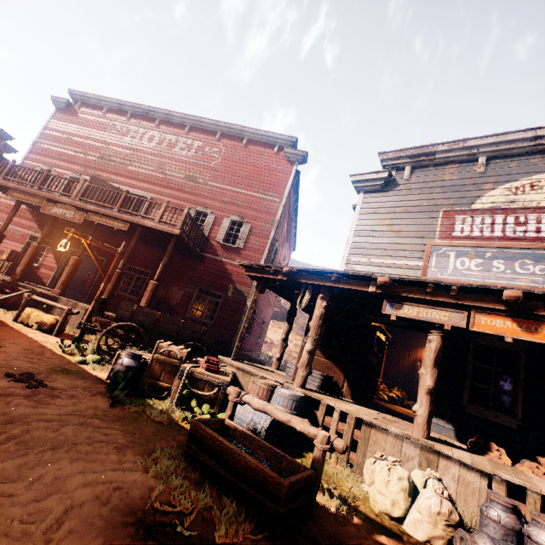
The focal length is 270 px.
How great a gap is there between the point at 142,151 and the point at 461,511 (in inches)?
755

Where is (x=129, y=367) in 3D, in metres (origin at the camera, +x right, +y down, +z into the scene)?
(-2.73, 1.81, 5.19)

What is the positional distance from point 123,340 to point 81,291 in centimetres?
1526

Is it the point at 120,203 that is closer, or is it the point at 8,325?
the point at 8,325

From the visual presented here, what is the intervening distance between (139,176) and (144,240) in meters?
4.30

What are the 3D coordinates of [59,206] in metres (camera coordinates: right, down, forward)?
(-8.95, -2.77, 11.43)

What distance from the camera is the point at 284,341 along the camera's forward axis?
9.45 metres

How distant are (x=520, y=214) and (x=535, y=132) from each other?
2257 millimetres

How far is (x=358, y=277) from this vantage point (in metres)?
6.38

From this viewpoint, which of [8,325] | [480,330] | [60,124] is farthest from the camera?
[60,124]

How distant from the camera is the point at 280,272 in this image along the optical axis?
736 centimetres

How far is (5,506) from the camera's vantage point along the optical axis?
2021mm

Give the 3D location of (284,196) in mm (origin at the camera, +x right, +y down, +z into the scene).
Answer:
(662, -4086, 14609)

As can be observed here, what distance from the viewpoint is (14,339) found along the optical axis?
6488 mm

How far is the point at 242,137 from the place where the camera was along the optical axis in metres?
15.9

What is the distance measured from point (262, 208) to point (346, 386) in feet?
33.0

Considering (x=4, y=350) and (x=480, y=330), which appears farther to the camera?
(x=4, y=350)

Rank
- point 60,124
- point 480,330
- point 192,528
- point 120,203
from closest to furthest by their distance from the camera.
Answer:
point 192,528, point 480,330, point 120,203, point 60,124

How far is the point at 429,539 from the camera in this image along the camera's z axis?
3439 mm

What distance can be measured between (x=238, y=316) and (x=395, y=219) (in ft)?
26.1

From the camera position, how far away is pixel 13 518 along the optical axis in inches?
76.5

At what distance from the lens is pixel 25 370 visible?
4770mm

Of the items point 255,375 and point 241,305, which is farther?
point 241,305
